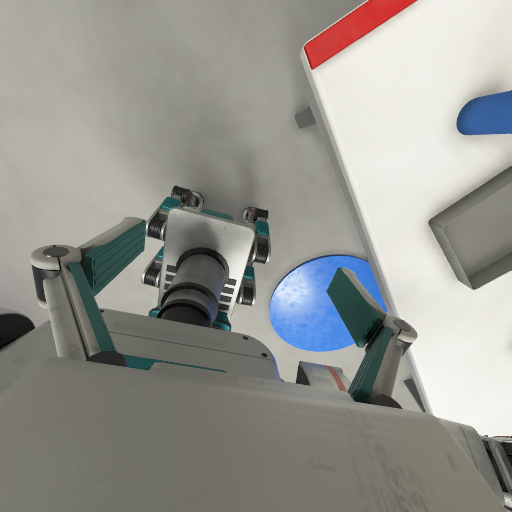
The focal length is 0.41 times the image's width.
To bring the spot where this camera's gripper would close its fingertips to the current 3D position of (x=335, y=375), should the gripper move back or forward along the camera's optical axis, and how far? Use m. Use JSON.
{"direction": "forward", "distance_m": 0.196}

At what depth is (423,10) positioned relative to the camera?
39.5 cm

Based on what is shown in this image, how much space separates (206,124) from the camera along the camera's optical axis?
1.12 meters

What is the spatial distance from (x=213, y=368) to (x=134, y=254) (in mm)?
273

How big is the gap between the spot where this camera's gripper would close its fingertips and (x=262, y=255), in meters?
0.72

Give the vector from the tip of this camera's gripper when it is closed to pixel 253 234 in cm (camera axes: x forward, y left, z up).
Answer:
(61.7, 0.0, 7.7)

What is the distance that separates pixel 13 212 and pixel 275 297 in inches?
63.97

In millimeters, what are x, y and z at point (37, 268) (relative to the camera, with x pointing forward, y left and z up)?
(93, 90, -5)

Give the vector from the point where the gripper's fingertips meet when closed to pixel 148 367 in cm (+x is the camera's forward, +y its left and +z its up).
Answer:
(14.8, 14.3, -15.6)

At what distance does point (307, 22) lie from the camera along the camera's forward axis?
961 millimetres

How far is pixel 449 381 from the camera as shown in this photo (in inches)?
33.78

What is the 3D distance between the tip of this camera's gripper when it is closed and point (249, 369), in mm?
275

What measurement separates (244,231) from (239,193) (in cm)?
55.8

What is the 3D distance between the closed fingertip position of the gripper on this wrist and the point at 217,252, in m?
0.65

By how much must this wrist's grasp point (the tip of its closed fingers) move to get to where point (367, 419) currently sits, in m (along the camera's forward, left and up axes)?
(-0.121, -0.034, -0.035)

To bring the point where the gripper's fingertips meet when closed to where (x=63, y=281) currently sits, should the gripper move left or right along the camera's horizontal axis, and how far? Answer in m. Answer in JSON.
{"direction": "left", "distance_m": 0.069}

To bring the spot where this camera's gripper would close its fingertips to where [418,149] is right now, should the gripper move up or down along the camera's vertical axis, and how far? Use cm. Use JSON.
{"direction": "up", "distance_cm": 23.4}

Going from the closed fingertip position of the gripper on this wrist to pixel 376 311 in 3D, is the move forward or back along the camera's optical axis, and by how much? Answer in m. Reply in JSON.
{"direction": "back", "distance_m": 0.041}

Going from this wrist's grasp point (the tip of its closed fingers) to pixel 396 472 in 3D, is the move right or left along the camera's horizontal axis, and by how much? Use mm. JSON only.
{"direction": "right", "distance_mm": 35}

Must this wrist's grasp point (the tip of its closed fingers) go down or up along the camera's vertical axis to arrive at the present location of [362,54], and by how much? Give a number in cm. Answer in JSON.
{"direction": "up", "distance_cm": 37.5}
